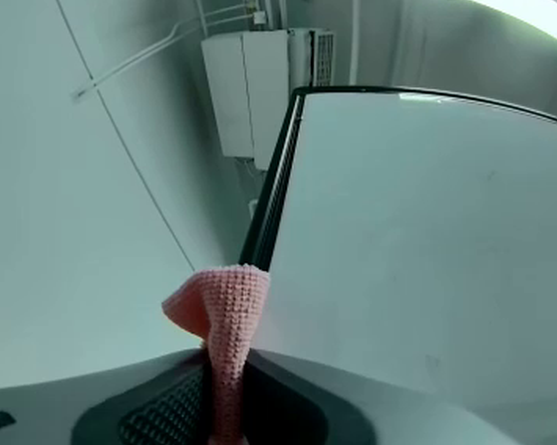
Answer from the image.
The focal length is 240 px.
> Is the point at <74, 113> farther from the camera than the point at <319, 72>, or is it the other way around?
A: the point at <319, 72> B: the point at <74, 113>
A
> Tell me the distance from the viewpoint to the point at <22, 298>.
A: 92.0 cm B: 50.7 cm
B
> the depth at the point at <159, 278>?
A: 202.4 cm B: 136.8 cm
B
